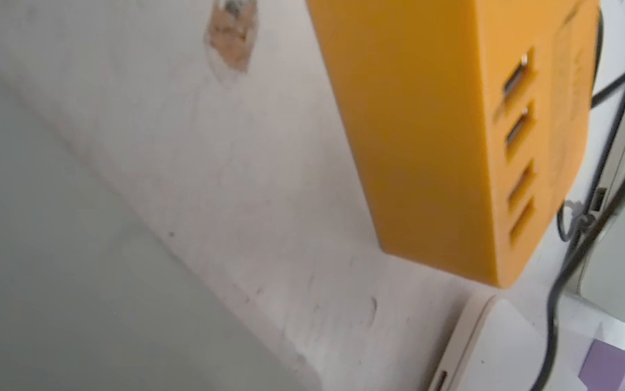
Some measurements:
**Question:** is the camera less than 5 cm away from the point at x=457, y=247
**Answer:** no

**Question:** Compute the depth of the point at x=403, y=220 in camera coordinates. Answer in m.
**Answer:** Approximately 0.106 m.

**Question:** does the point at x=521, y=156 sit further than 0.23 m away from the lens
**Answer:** no

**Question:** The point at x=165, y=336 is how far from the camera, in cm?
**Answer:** I'd estimate 6.8 cm.

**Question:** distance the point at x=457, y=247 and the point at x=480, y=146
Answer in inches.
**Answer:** Around 1.1 in.

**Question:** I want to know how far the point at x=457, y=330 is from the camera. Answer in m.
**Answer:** Its depth is about 0.172 m.

